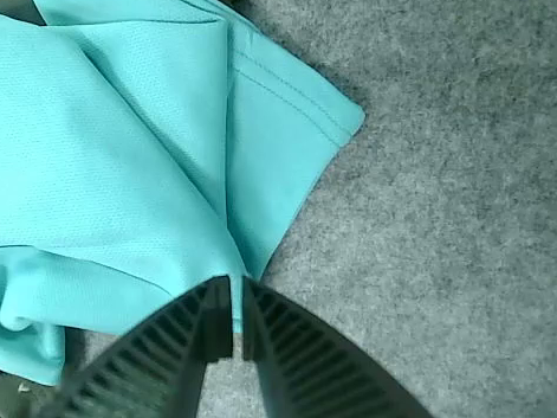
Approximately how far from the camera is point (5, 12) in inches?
7.21

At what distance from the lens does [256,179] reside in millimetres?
198

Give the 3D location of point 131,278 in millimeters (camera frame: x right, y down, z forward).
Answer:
(-49, 24, 180)

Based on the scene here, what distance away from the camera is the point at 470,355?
21.1 centimetres

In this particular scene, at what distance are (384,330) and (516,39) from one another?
115 mm

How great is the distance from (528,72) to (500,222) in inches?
2.10

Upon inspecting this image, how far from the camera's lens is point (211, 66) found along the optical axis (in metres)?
0.18

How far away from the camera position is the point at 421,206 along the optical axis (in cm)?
20.2

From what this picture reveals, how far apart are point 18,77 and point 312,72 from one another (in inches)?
3.75

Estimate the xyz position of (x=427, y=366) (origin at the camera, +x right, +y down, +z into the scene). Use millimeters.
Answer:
(58, 61, 213)

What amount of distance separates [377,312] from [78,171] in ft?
0.40

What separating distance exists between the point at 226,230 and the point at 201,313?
71 millimetres

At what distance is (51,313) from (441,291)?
0.14m

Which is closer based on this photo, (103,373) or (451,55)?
(103,373)

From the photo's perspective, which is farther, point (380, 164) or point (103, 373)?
point (380, 164)

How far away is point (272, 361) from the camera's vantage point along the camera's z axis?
4.12 inches

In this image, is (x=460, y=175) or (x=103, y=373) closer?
(x=103, y=373)

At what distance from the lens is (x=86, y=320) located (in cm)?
17.8

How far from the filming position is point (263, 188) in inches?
7.82

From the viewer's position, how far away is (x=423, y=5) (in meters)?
0.19

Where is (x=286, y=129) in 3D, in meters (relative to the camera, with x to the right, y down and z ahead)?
(0.003, -0.029, 0.193)
